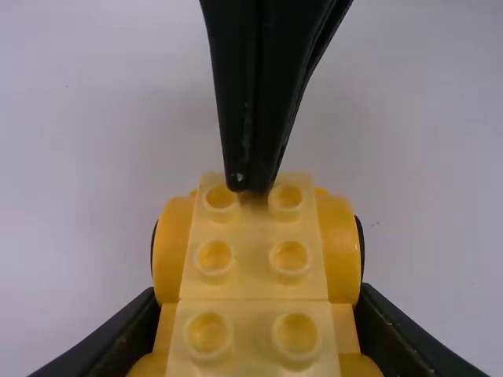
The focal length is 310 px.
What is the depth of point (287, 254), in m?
0.072
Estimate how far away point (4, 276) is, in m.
0.111
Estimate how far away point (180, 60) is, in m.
0.199
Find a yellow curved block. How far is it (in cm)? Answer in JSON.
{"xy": [335, 217], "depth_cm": 8.5}
